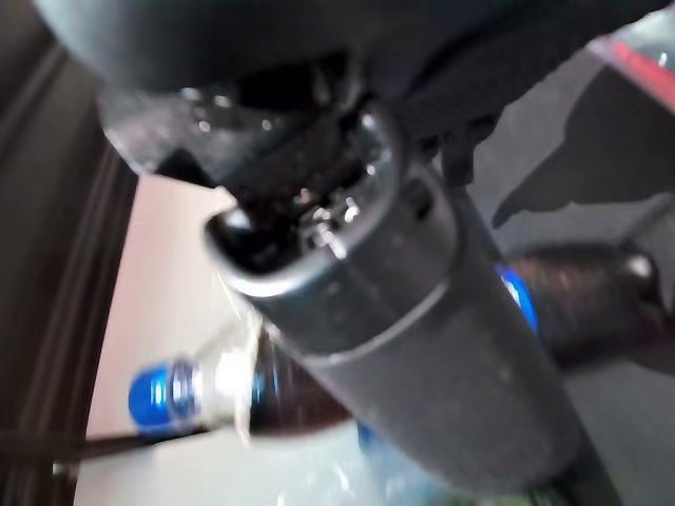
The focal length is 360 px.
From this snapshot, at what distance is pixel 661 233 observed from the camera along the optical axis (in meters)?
0.298

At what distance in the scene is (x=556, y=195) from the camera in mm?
350

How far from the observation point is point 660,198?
0.298 metres

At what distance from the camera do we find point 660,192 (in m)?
0.297

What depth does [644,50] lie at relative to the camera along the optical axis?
0.936ft

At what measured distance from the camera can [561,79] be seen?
31.8 cm

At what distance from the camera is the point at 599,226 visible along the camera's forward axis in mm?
333

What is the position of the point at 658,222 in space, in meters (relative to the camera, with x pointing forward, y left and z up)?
(0.300, -0.284, 0.012)

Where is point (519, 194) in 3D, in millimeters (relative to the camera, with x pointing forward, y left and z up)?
(367, -210, 43)

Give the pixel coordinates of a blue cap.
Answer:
(168, 395)

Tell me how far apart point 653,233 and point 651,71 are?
128 millimetres

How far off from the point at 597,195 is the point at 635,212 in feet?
0.099

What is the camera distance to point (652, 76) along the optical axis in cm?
28.7
